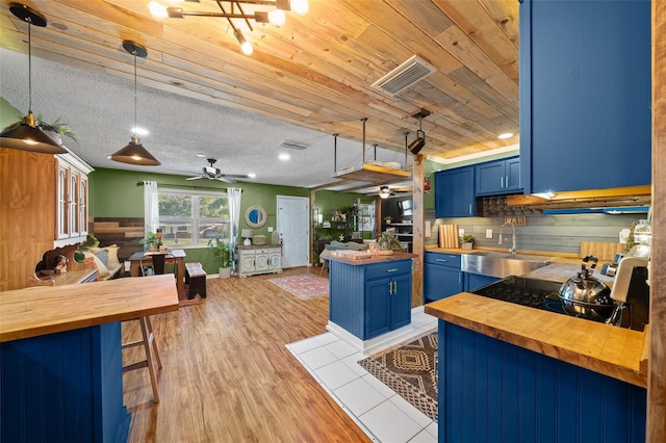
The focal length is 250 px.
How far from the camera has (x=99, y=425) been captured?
1.17m

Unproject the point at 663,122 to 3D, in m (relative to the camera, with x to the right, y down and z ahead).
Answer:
(0.77, -0.23, 0.58)

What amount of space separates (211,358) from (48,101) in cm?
283

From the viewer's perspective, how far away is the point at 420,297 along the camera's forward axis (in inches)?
154

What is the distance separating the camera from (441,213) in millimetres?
4223

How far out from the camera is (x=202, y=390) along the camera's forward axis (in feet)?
6.57

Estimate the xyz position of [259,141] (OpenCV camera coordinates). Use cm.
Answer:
(-103, -111, 348)

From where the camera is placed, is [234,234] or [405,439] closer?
[405,439]

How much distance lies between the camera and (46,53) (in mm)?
1589

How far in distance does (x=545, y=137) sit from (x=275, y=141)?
310 centimetres

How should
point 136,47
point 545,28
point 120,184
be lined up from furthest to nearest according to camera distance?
point 120,184 → point 136,47 → point 545,28

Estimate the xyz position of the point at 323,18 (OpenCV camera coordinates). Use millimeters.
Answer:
(-54, -1111, 1359)

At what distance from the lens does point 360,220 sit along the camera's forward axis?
8625 mm

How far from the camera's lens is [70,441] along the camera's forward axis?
3.76 feet

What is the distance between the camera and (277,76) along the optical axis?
6.21ft

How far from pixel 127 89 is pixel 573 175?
3.05m

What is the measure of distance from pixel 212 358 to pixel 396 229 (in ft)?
20.2

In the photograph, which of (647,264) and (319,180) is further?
(319,180)

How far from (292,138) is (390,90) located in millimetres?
1656

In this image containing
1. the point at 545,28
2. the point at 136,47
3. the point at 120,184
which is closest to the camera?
the point at 545,28

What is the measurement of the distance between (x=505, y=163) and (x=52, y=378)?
4.64m

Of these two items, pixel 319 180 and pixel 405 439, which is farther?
pixel 319 180

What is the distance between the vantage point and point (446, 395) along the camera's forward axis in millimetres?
1173
